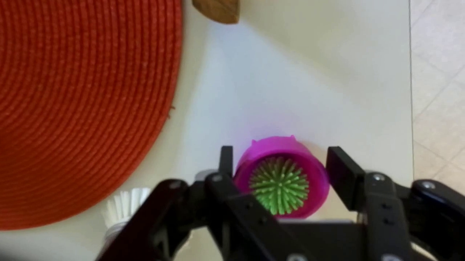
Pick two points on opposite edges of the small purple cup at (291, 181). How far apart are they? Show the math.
Actual size ≈ 6.1 cm
Opposite edges: (247, 149), (322, 204)
Size in the image = √((322 - 247)² + (204 - 149)²) = 93 px
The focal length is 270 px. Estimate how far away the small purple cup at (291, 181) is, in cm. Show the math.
Depth = focal length · actual size / size in the image = 270 · 6.1 / 93 = 17.7 cm
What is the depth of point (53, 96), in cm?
18.8
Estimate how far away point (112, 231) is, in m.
0.208
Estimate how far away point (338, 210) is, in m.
0.225
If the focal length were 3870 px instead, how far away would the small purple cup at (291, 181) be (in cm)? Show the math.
Depth = focal length · actual size / size in the image = 3870 · 6.1 / 93 = 253.8 cm
